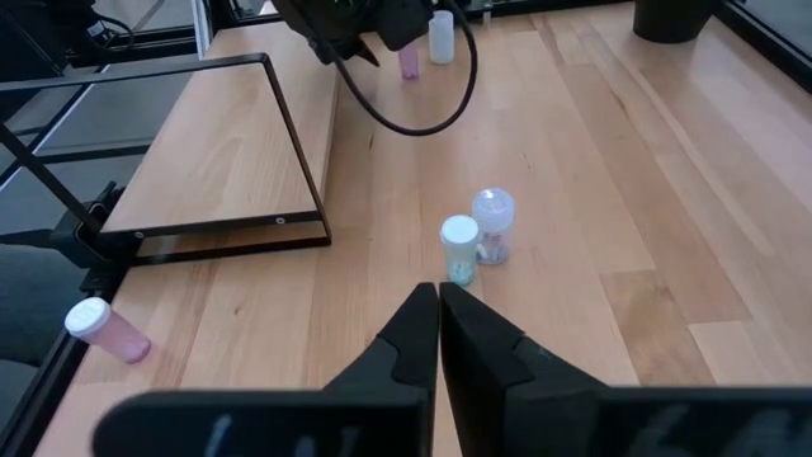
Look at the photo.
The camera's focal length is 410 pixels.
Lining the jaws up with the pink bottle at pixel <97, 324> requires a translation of 227 millimeters to the left and 107 millimeters down.
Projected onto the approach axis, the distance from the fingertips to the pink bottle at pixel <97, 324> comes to 145 millimeters.
